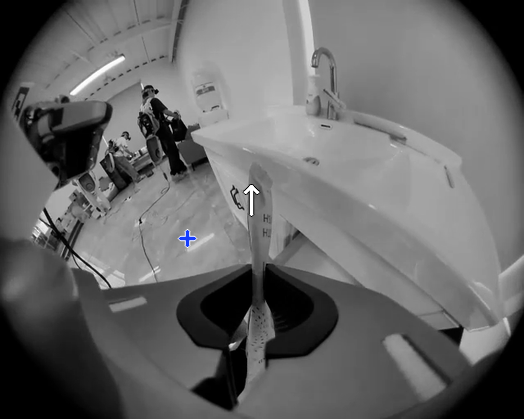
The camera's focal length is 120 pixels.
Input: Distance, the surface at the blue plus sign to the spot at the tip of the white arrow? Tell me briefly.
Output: Close to 116.8 centimetres.
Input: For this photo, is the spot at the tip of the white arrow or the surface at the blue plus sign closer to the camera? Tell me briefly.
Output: the spot at the tip of the white arrow
